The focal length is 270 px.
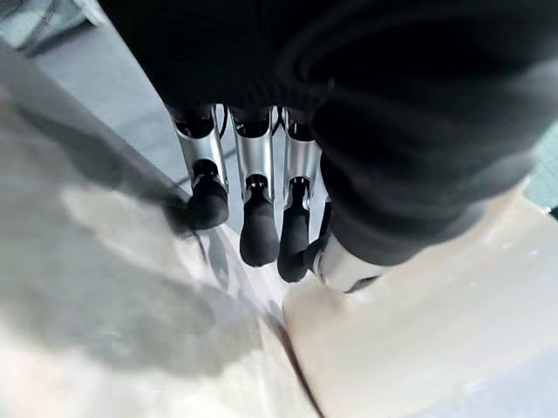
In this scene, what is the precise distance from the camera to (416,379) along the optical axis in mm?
144

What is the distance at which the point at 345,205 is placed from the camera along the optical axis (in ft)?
0.230

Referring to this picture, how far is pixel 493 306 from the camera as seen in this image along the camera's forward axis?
14.0cm

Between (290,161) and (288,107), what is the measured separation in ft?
0.233

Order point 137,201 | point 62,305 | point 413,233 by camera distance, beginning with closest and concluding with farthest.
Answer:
point 62,305 < point 413,233 < point 137,201

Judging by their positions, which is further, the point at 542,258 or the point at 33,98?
the point at 542,258

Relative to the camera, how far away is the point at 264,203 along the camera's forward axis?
0.492 ft

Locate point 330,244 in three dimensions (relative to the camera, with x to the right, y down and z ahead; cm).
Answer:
(1.6, 0.7, 9.5)

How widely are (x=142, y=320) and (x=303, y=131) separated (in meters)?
0.101

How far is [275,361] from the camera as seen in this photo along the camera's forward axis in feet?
0.419

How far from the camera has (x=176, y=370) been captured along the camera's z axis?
63 mm

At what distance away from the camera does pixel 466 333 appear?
0.465 ft

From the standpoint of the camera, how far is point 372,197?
63mm

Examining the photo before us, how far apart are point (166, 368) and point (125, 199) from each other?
0.167 ft

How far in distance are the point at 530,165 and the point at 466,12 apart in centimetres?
3.2

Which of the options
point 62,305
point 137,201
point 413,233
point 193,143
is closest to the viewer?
point 62,305

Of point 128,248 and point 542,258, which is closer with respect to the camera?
point 128,248

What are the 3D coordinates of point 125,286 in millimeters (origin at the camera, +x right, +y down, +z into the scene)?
(-36, 14, 62)

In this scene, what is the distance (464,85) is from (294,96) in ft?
0.119

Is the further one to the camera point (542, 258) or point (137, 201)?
point (542, 258)

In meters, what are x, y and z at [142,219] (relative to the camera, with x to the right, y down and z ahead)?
(-0.045, -0.002, 0.086)

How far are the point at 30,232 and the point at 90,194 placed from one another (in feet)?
0.076

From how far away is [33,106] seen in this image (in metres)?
0.069
